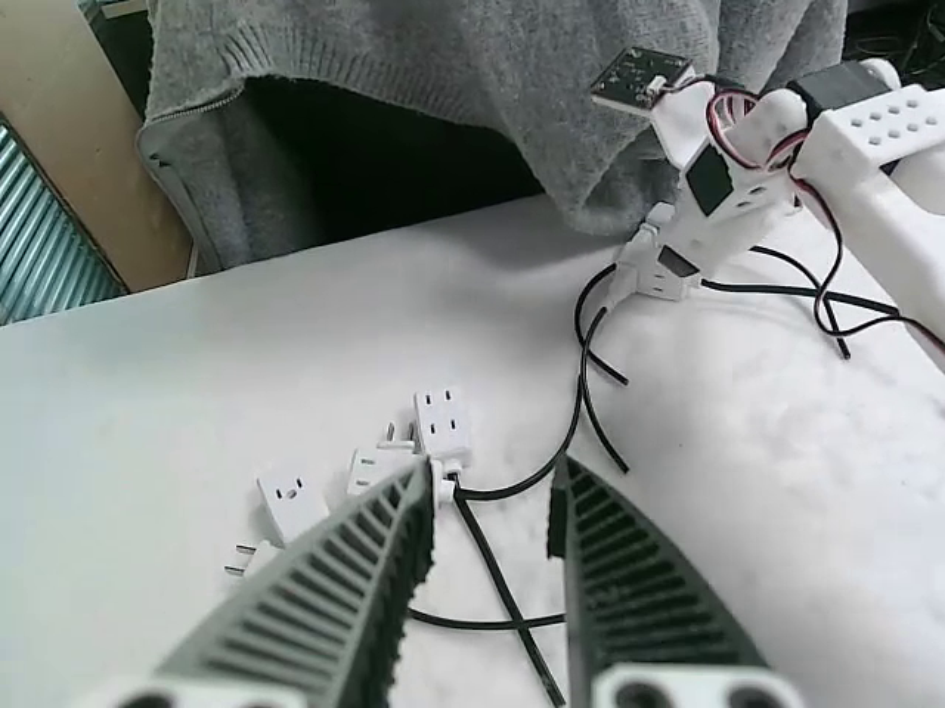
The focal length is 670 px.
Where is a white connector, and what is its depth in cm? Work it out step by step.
Location: (293, 502)
Endpoints: (268, 513), (318, 491)
Span in the image = sqrt((318 - 268)^2 + (513 - 491)^2) = 55 px
True span ≈ 2.8 cm
Depth = focal length * true span / span in the image = 670 * 2.8 / 55 = 34.1 cm
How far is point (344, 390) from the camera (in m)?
0.416
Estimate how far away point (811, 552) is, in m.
0.313
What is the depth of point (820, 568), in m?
0.308
